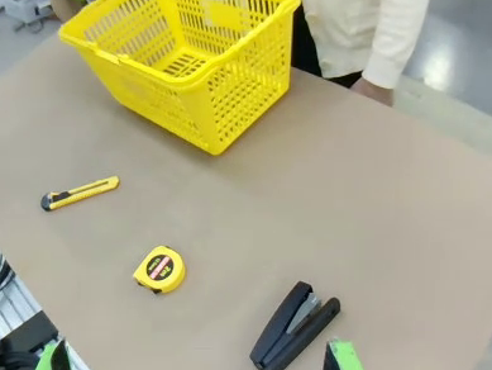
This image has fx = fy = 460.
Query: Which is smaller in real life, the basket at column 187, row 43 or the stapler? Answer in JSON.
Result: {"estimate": "stapler"}
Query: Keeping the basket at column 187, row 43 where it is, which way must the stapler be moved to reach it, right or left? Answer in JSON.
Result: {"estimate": "left"}
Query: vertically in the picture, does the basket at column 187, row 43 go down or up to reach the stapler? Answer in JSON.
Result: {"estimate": "down"}
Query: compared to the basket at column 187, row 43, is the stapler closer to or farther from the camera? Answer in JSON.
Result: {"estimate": "closer"}
